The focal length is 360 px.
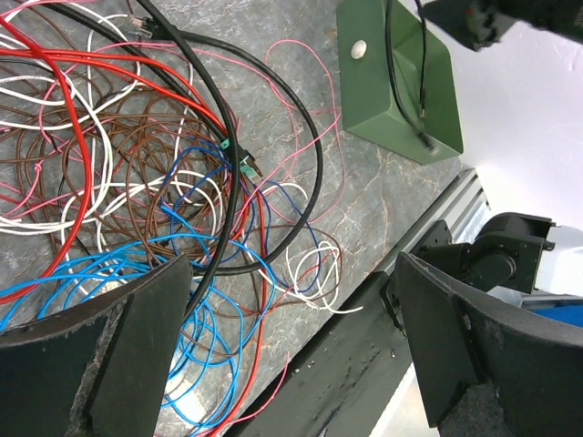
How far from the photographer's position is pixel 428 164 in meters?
0.539

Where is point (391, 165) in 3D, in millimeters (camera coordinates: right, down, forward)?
(129, -75, 486)

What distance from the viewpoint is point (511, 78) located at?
1.918ft

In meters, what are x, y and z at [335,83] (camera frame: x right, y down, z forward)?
(0.048, -0.167, 0.436)

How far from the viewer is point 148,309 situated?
108mm

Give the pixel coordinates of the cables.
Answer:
(136, 164)

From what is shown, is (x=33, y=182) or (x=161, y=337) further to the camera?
(x=33, y=182)

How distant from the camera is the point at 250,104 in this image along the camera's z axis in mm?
338

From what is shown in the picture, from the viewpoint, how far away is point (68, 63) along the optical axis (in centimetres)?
23.5

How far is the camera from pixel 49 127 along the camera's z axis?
21.4 cm

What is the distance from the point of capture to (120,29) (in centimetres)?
26.6

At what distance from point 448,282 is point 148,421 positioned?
100 mm

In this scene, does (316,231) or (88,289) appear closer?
(88,289)

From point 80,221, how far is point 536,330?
0.201 m

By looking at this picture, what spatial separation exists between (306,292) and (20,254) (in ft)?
0.735

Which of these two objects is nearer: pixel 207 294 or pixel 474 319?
pixel 474 319

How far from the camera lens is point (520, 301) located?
70.4 centimetres

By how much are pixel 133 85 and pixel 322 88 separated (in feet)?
0.741
